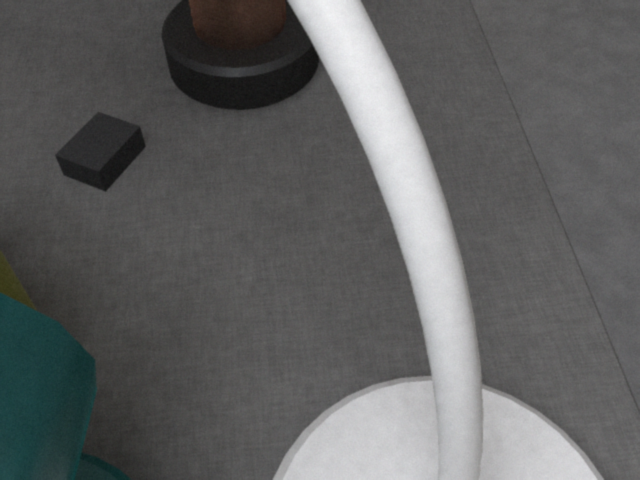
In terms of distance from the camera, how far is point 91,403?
8.76 inches

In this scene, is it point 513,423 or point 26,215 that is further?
point 26,215

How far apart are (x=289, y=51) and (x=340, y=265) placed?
6.03 inches

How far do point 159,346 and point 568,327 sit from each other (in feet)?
0.698

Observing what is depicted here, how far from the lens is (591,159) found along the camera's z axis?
58.90 inches

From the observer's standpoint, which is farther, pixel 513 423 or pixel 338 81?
pixel 513 423

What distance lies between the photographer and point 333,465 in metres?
0.308

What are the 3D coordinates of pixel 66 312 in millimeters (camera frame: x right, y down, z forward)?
(-136, 39, 380)

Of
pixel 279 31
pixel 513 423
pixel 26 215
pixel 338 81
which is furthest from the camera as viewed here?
pixel 279 31

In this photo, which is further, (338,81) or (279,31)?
(279,31)

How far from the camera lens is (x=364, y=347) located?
364mm

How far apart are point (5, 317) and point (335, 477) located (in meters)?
0.170

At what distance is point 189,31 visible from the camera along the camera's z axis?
474 millimetres

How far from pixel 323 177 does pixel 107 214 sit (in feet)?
0.432

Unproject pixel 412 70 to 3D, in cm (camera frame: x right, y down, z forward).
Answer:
(6.5, -11.9, 50.0)

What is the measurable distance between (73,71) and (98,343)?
0.229 m

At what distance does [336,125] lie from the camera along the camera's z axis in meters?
0.467

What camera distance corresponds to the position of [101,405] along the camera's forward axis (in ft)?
1.137

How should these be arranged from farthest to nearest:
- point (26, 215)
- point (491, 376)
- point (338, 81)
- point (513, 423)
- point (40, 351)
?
point (26, 215), point (491, 376), point (513, 423), point (40, 351), point (338, 81)

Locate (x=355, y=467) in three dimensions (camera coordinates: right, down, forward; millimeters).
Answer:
(15, 99, 308)

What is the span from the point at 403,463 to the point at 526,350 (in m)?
0.096

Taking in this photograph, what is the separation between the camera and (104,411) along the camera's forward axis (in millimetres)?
344

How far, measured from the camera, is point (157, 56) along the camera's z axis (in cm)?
51.4
